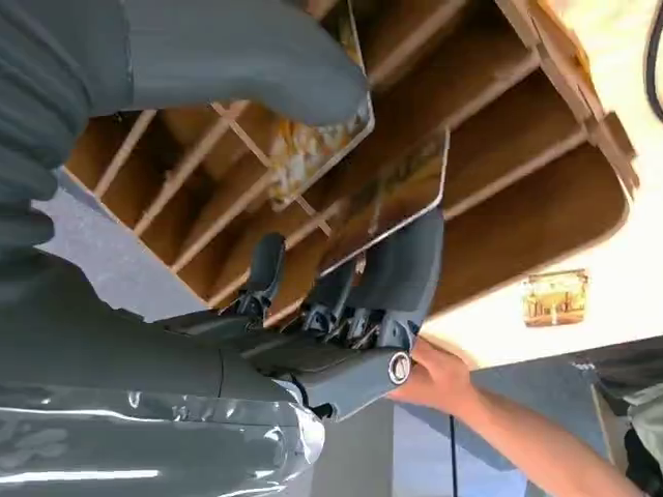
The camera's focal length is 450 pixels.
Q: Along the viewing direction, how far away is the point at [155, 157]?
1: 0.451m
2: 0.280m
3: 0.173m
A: 2
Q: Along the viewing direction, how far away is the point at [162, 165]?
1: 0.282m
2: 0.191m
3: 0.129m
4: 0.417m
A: 1
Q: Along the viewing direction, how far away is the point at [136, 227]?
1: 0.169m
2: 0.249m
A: 2
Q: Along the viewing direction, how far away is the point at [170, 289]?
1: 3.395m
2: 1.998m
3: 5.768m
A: 2
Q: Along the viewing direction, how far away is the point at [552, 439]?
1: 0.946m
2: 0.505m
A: 2
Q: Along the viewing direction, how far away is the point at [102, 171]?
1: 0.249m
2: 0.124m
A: 1
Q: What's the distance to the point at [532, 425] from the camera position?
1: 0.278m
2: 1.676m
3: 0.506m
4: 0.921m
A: 3
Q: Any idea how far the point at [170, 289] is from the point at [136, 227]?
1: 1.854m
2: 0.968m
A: 1
